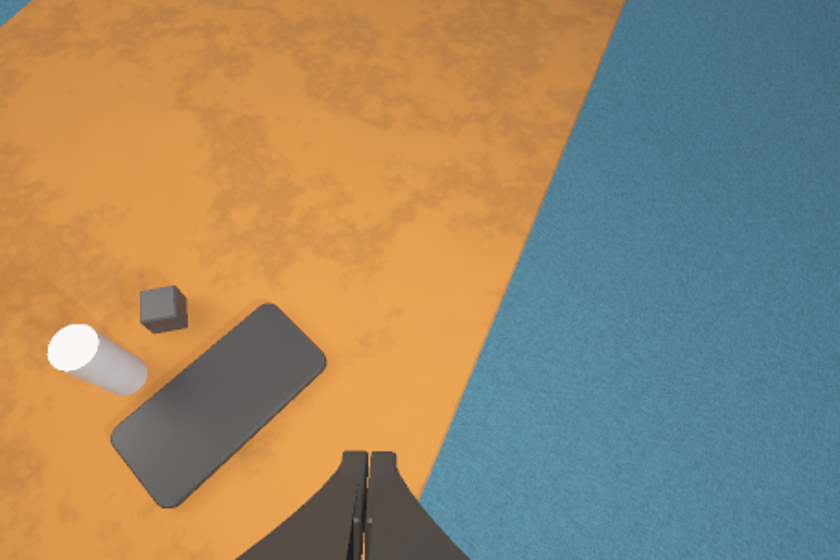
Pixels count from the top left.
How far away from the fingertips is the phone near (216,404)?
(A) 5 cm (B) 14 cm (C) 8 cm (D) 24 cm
(D) 24 cm
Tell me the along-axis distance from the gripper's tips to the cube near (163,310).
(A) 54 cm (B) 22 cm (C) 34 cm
(B) 22 cm
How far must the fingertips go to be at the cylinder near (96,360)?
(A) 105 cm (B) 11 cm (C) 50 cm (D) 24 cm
(D) 24 cm
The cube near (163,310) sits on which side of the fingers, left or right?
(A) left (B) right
(A) left
